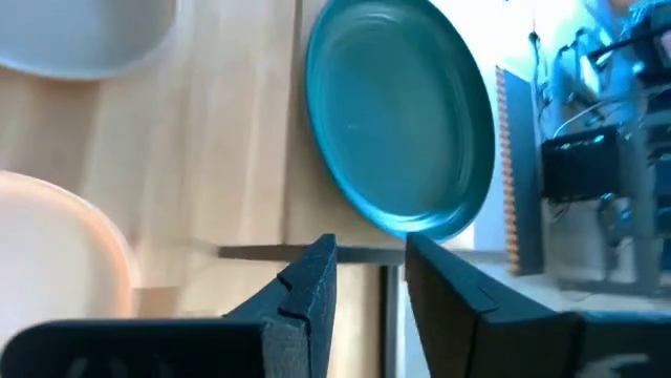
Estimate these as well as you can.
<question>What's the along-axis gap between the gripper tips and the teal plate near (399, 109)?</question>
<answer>19.2 cm</answer>
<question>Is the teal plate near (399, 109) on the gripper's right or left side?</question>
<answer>right</answer>
